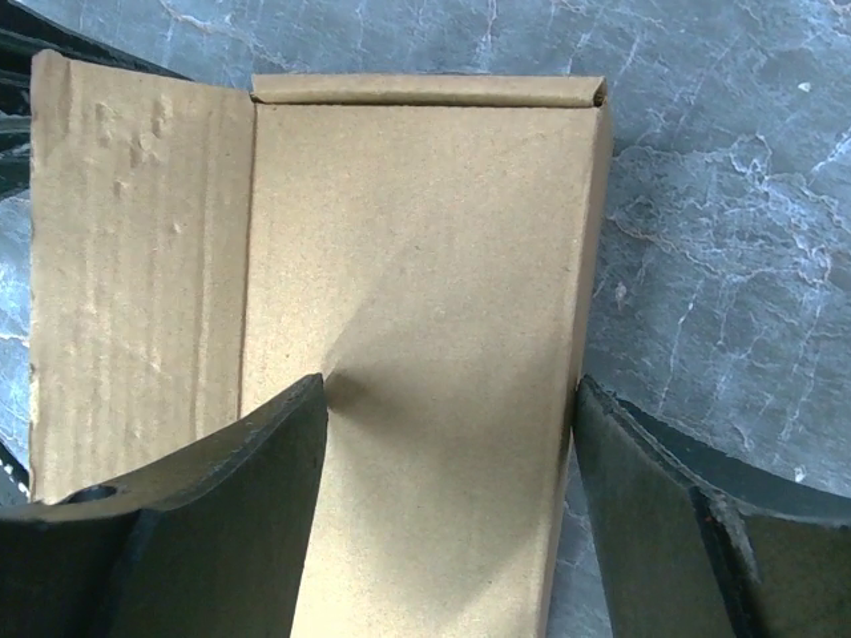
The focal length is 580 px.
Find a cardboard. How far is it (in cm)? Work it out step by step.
Position in the image: (335, 225)
Edge pixels: (31, 338), (580, 364)
Span in pixels = sqrt((580 - 31)^2 + (364 - 338)^2) = 550 px
Actual span: about 14.2 cm
Distance from the camera = focal length * actual span / span in pixels = 580 * 14.2 / 550 = 15.0 cm
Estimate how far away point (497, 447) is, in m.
0.137
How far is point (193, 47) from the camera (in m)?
0.211
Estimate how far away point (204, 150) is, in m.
0.148
